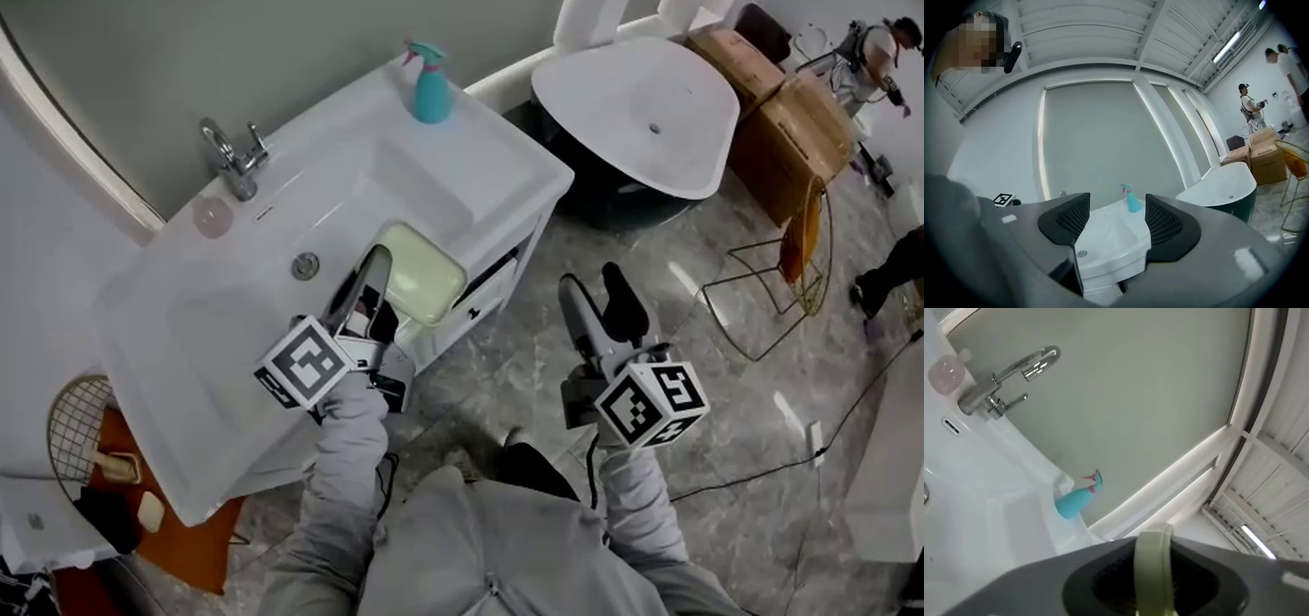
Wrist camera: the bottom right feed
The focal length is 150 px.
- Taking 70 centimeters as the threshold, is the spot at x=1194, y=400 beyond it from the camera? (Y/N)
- Y.
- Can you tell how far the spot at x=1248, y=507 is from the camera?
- Approximately 226.5 centimeters.
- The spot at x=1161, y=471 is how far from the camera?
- Approximately 141.1 centimeters.
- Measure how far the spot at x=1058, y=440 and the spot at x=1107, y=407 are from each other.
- Approximately 28.1 centimeters.
